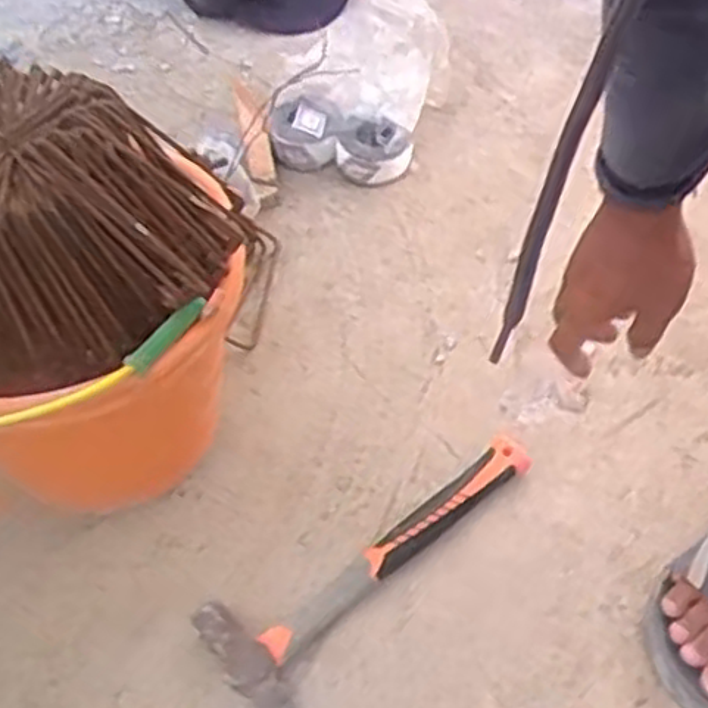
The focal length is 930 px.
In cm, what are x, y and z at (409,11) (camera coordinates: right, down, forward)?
(6.5, -40.3, 112.2)

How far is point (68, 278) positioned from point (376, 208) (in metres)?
0.524

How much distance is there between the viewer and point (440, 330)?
97.5cm

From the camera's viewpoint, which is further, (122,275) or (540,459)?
(540,459)

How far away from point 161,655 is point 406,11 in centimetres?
78.3

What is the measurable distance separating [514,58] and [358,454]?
2.184 ft

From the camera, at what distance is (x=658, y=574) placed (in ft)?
2.604

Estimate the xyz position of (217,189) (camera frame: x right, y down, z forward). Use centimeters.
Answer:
(-10.7, -12.8, 72.5)

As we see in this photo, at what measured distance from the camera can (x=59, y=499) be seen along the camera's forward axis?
0.812 meters

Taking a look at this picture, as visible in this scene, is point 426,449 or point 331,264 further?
point 331,264

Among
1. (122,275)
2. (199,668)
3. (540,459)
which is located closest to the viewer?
(122,275)

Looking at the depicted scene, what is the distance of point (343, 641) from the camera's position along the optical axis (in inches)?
29.31

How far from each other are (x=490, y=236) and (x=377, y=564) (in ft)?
1.494

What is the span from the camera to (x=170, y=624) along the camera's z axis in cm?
77.5

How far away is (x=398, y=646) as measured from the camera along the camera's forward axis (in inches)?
29.51

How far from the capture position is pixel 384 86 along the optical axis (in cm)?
110.0

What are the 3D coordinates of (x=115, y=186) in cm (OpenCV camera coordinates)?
(-15.7, -11.0, 60.9)

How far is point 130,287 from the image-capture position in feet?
2.178

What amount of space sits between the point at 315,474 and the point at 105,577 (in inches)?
8.36

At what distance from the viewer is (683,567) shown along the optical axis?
2.490 feet

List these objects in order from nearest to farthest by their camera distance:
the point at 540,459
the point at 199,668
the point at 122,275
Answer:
the point at 122,275
the point at 199,668
the point at 540,459

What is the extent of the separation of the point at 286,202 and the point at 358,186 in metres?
0.088

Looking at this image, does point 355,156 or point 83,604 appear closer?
point 83,604
